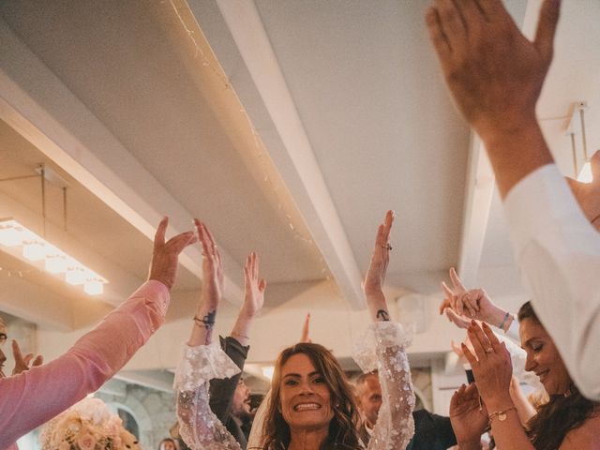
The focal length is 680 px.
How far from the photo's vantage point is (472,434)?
1741 mm

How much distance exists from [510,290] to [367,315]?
4.46ft

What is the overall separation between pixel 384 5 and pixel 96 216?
2.90 metres

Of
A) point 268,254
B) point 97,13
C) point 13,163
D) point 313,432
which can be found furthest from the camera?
point 268,254

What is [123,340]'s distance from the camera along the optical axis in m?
1.23

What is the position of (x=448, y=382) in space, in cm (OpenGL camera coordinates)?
(180, -190, -823)

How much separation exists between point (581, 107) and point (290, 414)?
7.21 feet

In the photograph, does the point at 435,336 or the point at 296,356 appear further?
the point at 435,336

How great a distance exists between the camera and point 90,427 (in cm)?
185

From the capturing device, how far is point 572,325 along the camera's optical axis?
487mm

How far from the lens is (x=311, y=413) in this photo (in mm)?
1961

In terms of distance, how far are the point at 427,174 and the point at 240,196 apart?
1.19 meters

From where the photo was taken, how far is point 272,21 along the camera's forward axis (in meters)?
2.57

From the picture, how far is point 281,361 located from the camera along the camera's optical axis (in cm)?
213

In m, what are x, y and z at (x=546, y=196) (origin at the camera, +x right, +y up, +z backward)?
(0.18, 0.02, -0.50)

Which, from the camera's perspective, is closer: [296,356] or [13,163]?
[296,356]

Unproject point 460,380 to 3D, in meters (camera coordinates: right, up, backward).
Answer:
(1.93, -1.86, -8.16)

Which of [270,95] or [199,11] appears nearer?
[199,11]

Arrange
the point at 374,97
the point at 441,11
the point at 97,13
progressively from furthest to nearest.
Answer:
1. the point at 374,97
2. the point at 97,13
3. the point at 441,11

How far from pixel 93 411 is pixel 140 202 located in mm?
2077

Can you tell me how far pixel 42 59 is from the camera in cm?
280

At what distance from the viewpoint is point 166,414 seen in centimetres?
996

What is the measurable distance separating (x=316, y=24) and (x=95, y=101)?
3.81ft
